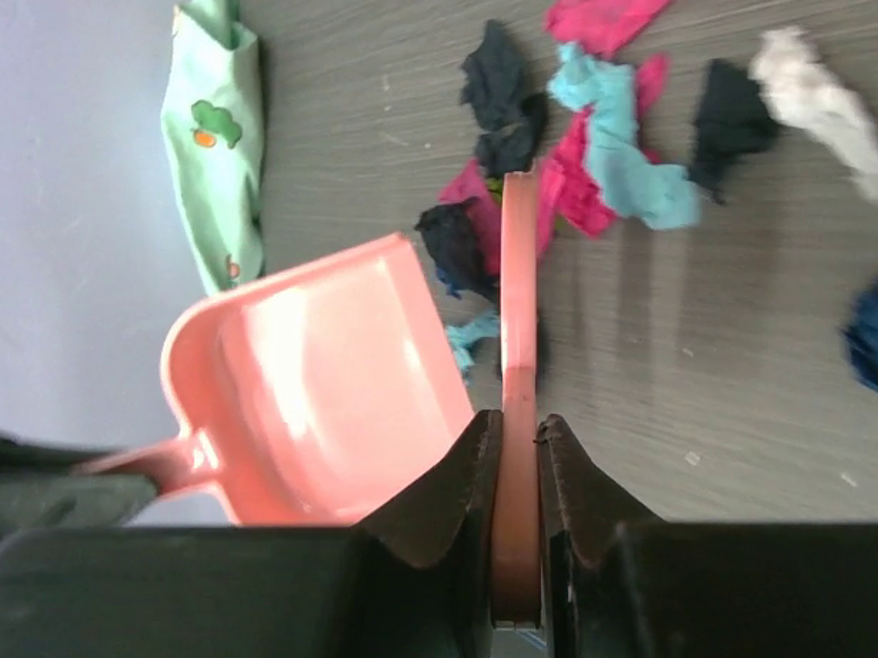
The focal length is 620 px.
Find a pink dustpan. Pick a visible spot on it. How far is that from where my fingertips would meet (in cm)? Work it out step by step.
Where the fingertips would meet: pixel (516, 425), depth ≈ 14.9 cm
Pink dustpan: pixel (316, 388), depth ≈ 29.1 cm
Ahead = object depth − fingertip depth = 29.1 − 14.9 = 14.2 cm
Right of the fingertips ≈ -9.8 cm
Down from the fingertips ≈ 0.0 cm
Straight-line distance = √(ahead² + right² + down²) = √(14.2² + (-9.8)² + 0.0²) = 17.3 cm
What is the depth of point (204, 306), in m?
0.270
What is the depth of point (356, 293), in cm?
27.8
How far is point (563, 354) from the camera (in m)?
0.378
